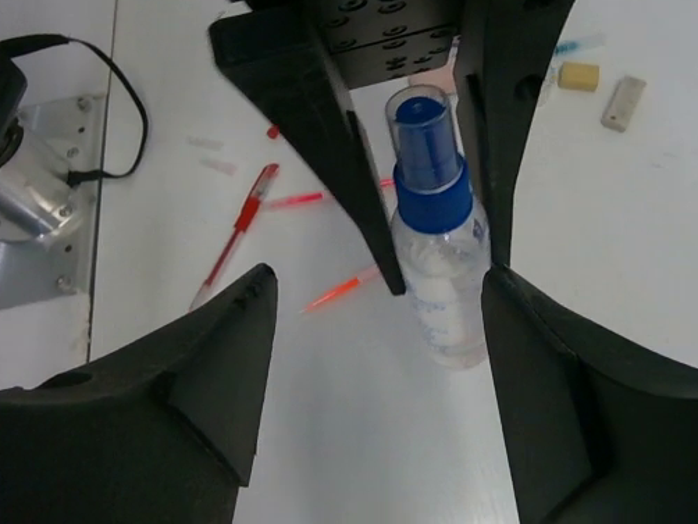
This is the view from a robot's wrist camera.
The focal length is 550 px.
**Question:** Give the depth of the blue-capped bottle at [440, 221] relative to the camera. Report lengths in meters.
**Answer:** 0.162 meters

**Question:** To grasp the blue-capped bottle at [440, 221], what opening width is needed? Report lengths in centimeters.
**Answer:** 3.0 centimeters

